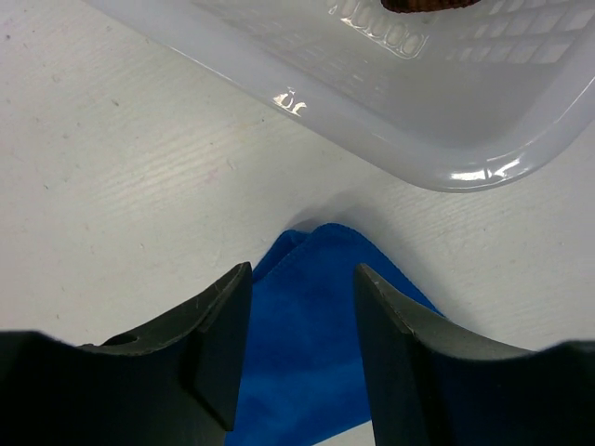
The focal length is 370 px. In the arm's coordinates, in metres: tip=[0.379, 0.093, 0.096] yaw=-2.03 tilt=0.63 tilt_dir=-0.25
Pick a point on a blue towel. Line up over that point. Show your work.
Blue towel: at (302, 389)
Spot straight below the gripper: (321, 227)
Offset right in the picture: about -0.014 m
Offset up in the picture: about -0.124 m
Picture right, in the arm's axes = (cos(yaw), sin(yaw)) = (cos(-2.03), sin(-2.03)) = (-0.443, -0.896)
Picture up, in the arm's axes = (-sin(yaw), cos(yaw)) = (0.896, -0.443)
Move = offset right * picture right + offset up * picture up = -0.014 * (-0.443, -0.896) + (-0.124) * (0.896, -0.443) = (-0.105, 0.067) m
Goal = tip + move = (0.379, 0.093) + (-0.105, 0.067) = (0.274, 0.160) m
Distance to move = sqrt((-0.105)^2 + 0.067^2) = 0.125 m
Lined up before the move (within 0.02 m)? 0.125 >= 0.02, so no
